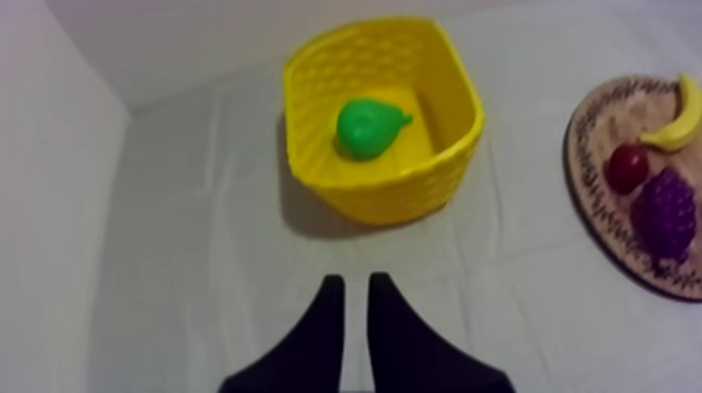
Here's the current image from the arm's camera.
[request] To be placed on the pear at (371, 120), does the yellow basket at (385, 61) have to go down or up in the frame?
[reply] down
[request] Is the pear small enough across to fit between gripper fingers set to 4 centimeters? Yes or no?
[reply] no
